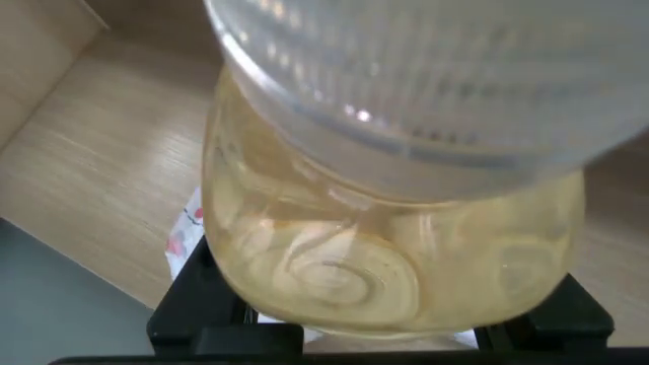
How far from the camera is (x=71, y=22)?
20.10 inches

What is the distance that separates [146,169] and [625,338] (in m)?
0.533

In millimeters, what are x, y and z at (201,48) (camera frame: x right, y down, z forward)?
(-190, -208, 513)

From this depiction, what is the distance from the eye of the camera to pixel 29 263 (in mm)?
1234

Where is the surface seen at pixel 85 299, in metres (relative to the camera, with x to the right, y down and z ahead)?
(-0.822, 0.405, 1.140)

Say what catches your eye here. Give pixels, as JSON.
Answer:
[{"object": "bottle", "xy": [394, 243]}]

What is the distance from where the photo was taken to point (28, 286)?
1190mm

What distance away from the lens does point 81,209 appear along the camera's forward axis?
425mm

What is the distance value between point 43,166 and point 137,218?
0.617ft

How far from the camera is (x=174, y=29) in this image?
541mm

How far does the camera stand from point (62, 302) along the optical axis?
114.6 centimetres

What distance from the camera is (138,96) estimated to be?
490 mm

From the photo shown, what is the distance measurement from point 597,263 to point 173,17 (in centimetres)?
66.6

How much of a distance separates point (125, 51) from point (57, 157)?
0.199 meters

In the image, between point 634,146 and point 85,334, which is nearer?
point 634,146

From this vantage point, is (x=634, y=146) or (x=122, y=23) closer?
(x=634, y=146)

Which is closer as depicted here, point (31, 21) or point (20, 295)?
point (31, 21)

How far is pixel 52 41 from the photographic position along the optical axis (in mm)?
499
